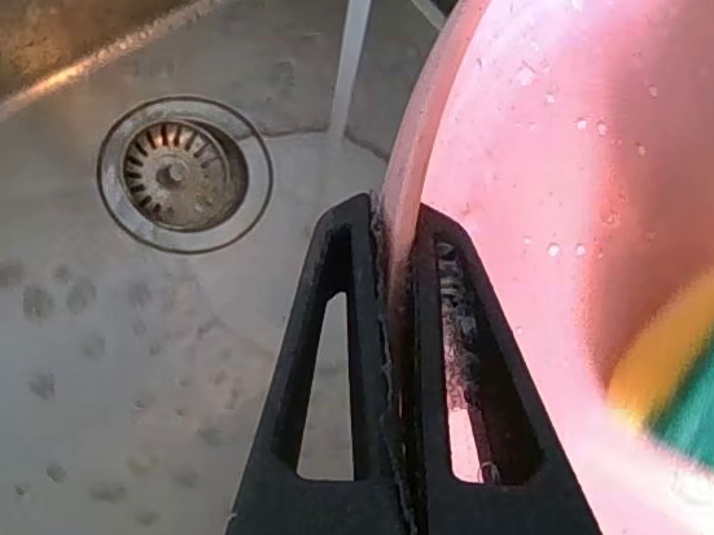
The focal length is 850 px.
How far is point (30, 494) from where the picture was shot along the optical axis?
0.479 meters

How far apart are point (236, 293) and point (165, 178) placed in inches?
3.73

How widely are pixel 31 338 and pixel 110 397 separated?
61 mm

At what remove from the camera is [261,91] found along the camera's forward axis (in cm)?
60.8

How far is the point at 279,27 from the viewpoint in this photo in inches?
24.74

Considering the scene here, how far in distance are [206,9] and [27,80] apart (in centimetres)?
14.2

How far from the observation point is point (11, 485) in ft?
1.570

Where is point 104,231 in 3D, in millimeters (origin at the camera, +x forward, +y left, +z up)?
(547, 167, 24)

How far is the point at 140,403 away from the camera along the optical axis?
20.16 inches

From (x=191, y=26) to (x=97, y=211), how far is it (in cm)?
16.1

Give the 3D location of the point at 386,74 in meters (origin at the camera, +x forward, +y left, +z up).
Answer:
(0.632, -0.020, 0.144)

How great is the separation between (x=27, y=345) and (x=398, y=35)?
351 mm

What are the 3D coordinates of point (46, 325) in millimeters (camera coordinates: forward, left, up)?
(516, 195, -36)

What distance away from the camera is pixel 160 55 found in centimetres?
60.0

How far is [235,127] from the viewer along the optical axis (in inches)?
23.35

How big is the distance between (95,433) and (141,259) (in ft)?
0.378

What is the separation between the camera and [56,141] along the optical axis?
56.1 cm

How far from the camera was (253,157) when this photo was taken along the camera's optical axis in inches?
23.16
